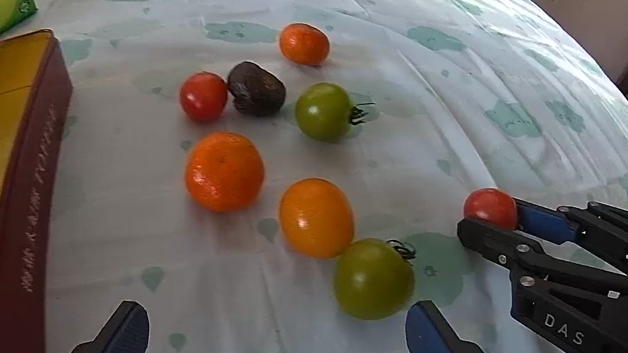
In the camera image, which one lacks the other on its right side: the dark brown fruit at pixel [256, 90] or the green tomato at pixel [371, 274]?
the green tomato

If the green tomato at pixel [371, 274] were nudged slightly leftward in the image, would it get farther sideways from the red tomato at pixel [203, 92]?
no

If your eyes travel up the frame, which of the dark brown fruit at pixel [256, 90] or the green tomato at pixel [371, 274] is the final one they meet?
the dark brown fruit

